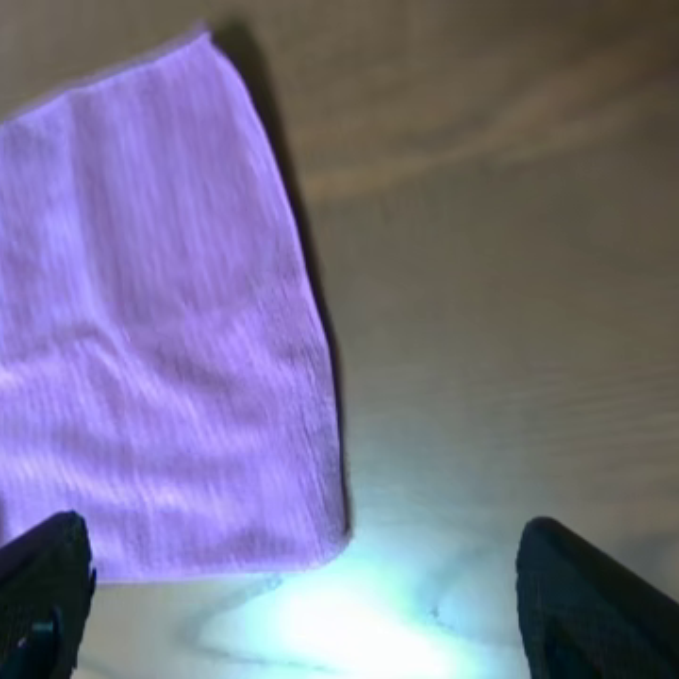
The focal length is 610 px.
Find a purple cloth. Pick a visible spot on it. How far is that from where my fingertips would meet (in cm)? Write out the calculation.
Where the fingertips would meet: at (298, 561), depth ≈ 9.5 cm
Purple cloth: at (119, 387), depth ≈ 35.8 cm
Forward = object depth - fingertip depth = 35.8 - 9.5 = 26.3 cm
Right of the fingertips ≈ -10.5 cm
Down from the fingertips ≈ -0.5 cm
Total distance = √(forward² + right² + down²) = √(26.3² + (-10.5)² + (-0.5)²) = 28.3 cm
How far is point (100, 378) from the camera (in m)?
0.363
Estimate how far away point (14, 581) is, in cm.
7.1
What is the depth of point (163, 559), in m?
0.350
